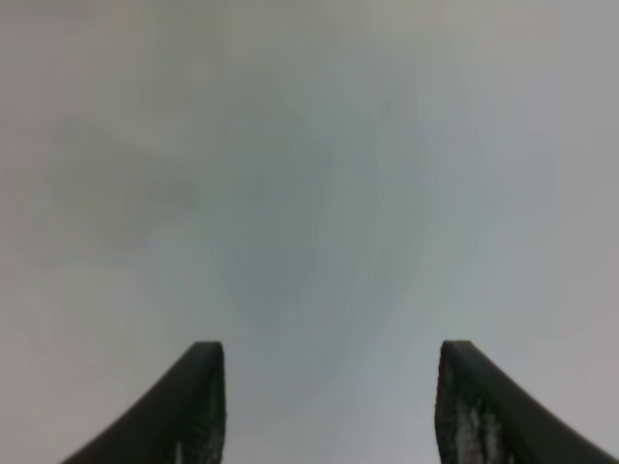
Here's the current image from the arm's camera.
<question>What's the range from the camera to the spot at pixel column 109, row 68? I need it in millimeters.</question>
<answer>Close to 296 mm.</answer>
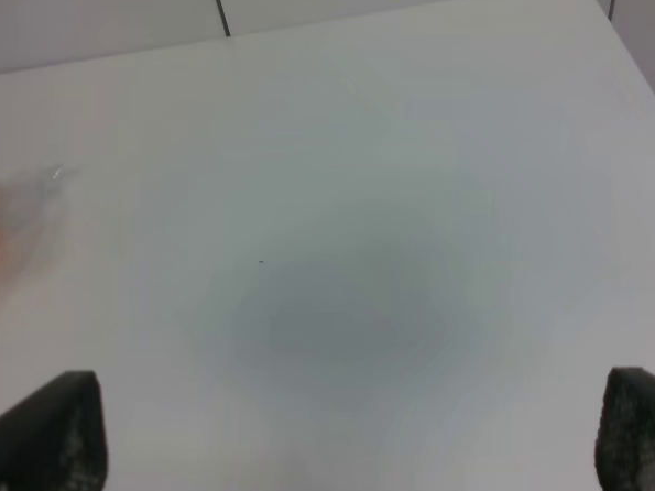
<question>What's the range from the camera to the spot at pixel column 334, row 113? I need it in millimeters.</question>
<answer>Close to 584 mm.</answer>
